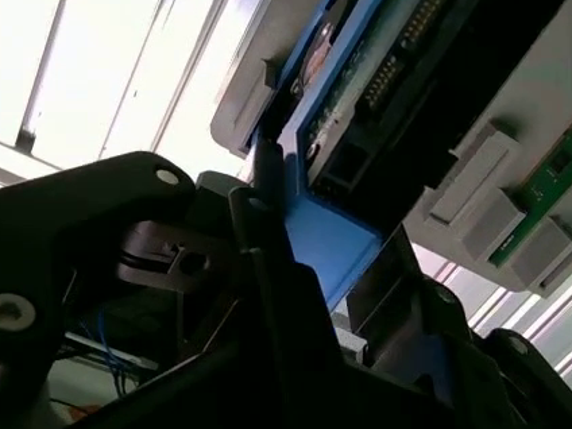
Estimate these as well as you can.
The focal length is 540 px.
<question>Say how far the spot at column 212, row 196 is from the disk at column 390, row 68.</question>
<answer>4.5 cm</answer>
<question>Estimate the camera's range to the disk at column 390, row 68.</question>
<answer>10.7 cm</answer>
<question>Less than 11 cm from the camera: is that where the spot at column 225, row 58 is? Answer yes or no.</question>
<answer>no</answer>
<question>Please verify whether the lens is less than 20 cm from the spot at column 363, row 319. Answer yes or no.</question>
<answer>yes</answer>
<question>Which of the spot at column 33, row 42 and the spot at column 352, row 255 is the camera farther from?</question>
<answer>the spot at column 33, row 42</answer>
<question>In three-dimensional space, how far apart are the spot at column 352, row 255 and the spot at column 414, row 109?</question>
<answer>3.5 cm</answer>
<question>Range to the spot at column 360, row 410?</question>
<answer>7.5 cm</answer>
